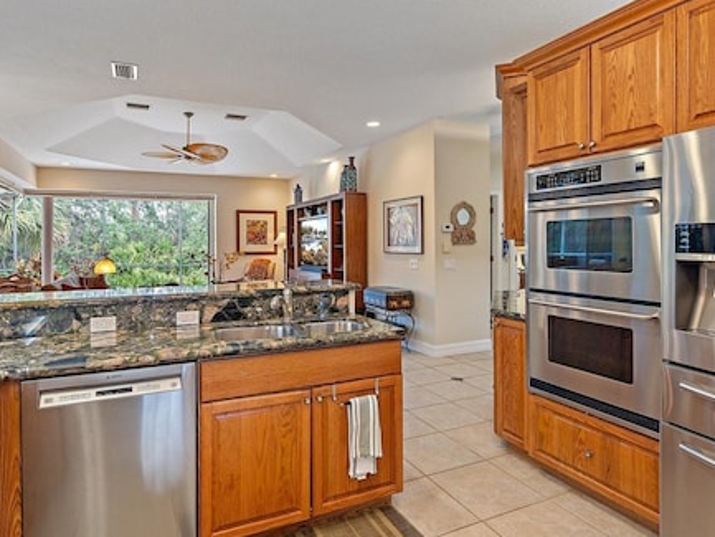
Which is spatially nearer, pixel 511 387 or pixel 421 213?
pixel 511 387

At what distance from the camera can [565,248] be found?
2.58 metres

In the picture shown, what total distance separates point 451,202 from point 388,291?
1.29 metres

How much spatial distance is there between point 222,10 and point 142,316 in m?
1.84

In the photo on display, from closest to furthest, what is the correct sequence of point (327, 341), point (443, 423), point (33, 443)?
point (33, 443), point (327, 341), point (443, 423)

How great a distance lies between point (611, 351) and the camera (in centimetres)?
236

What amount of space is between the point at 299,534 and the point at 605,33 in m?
2.80

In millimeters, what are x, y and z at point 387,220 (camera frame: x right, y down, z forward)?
(388, -635, 6388)

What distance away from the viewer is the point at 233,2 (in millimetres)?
2738

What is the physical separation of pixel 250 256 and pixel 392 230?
4235mm

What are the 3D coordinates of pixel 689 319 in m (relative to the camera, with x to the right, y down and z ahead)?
(1.34, 0.21, 2.01)

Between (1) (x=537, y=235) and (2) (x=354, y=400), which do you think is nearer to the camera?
(2) (x=354, y=400)

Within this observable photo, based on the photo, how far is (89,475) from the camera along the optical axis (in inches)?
72.8

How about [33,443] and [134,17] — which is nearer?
[33,443]

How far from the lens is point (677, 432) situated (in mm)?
2019

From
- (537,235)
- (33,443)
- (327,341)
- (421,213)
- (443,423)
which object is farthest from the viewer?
(421,213)

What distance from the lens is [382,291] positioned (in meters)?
5.95

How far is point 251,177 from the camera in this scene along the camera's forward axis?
9.57 m

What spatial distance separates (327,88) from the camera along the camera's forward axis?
4.36m

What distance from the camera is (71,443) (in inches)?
71.4

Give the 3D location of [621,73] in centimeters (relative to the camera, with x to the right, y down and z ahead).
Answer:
(125, -92, 230)

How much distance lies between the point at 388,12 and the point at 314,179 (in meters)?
5.84

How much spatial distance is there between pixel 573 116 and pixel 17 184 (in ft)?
26.1
